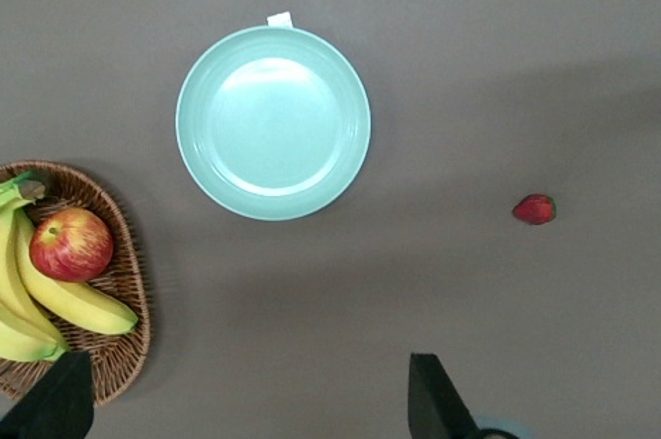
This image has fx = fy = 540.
1. Would the horizontal pixel coordinate of the centre be smaller than that of the apple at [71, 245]?
no
2. To measure how far the apple is from the gripper, holding the tape's zero end at the apple, which way would the tape run as seen from the camera, right or left?
right
